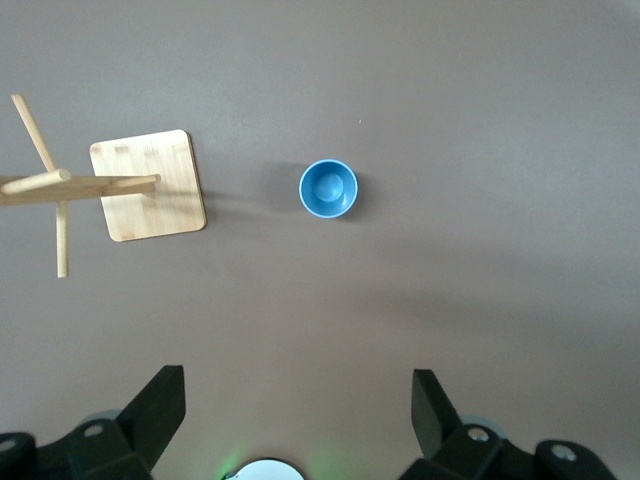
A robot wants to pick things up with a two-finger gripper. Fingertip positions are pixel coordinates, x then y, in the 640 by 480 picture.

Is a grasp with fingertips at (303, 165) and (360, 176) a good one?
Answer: Yes

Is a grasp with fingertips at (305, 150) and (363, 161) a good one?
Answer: No

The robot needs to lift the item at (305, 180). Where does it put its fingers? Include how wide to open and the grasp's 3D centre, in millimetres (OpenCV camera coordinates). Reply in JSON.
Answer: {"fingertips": [[298, 190], [358, 185]], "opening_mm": 90, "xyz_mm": [7, -84, 582]}

